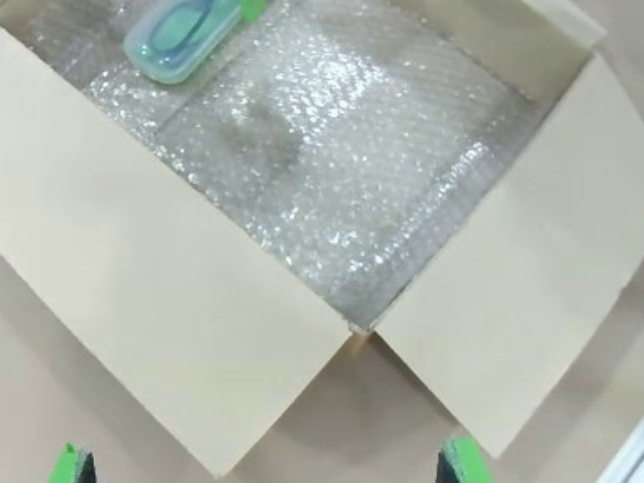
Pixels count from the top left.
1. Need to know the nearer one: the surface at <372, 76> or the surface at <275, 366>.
the surface at <275, 366>
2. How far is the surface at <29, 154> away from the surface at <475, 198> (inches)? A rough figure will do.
12 in
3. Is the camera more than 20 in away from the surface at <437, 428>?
no
